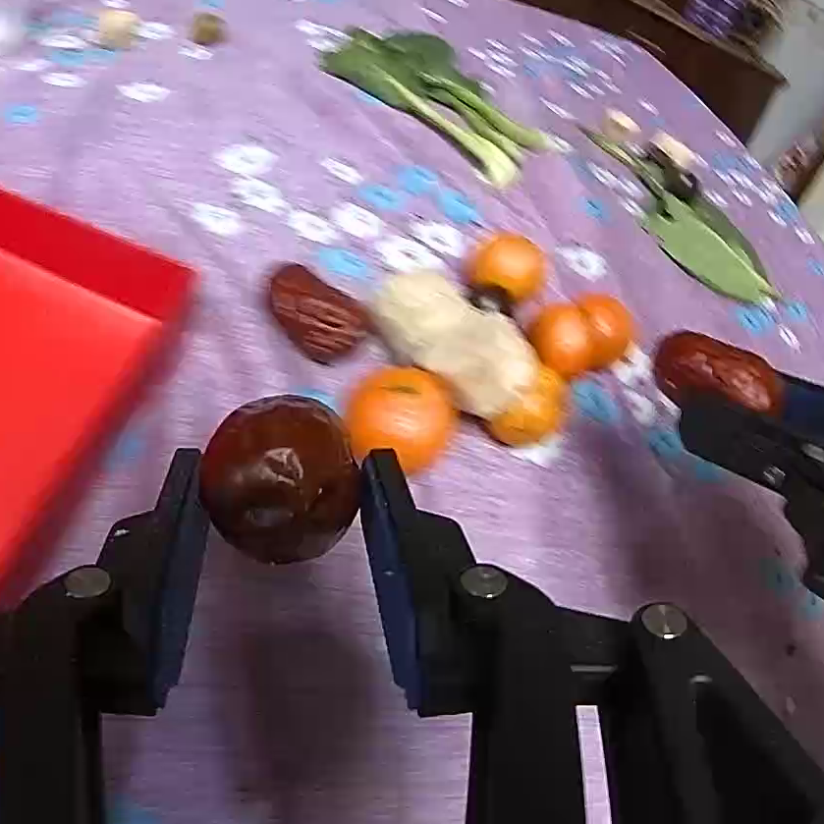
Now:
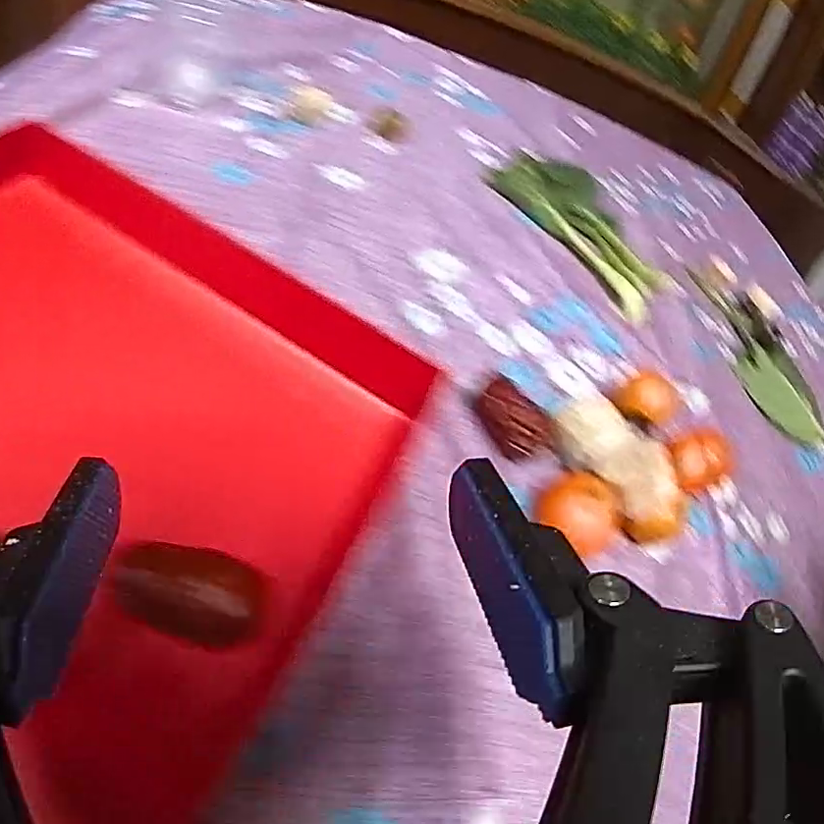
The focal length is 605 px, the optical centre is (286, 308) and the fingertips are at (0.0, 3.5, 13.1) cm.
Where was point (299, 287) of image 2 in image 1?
[44, 213]
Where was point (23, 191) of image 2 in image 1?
out of view
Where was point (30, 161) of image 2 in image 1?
out of view
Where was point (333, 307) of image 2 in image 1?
[78, 226]
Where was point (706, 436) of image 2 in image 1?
[593, 304]
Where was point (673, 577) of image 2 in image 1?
[565, 483]
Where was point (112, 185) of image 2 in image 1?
out of view
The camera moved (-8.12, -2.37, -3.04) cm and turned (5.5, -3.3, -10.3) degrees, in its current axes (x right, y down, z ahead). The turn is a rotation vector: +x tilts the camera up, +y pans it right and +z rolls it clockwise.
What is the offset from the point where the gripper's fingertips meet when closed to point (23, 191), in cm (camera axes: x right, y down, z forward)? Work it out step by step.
In image 1: out of view, so can't triangulate
Depth by eye: about 28.3 cm
Right of the camera: about -13.4 cm
Down from the camera: about -6.0 cm
From the fingertips = (right, down, depth) - fingertips = (-13.4, -6.0, 28.3) - (0.0, 3.5, 13.1) = (-13.4, -9.5, 15.2) cm
Between the fingers? no
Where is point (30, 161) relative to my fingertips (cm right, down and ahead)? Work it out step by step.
In image 1: out of view, so can't triangulate
Depth by eye: about 28.5 cm
Right of the camera: about -13.1 cm
Down from the camera: about -7.6 cm
From the fingertips = (right, down, depth) - fingertips = (-13.1, -7.6, 28.5) - (0.0, 3.5, 13.1) = (-13.1, -11.1, 15.4) cm
Between the fingers? no
